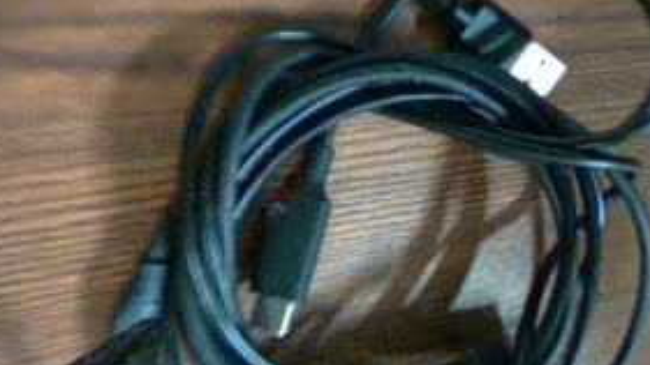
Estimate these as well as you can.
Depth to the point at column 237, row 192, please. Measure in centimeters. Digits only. 16.1
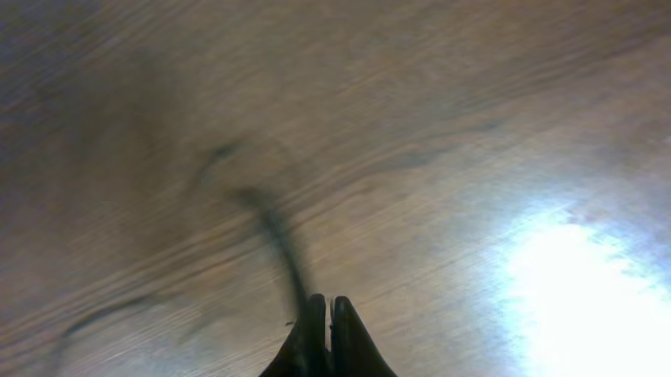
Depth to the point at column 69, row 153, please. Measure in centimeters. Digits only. 25.3
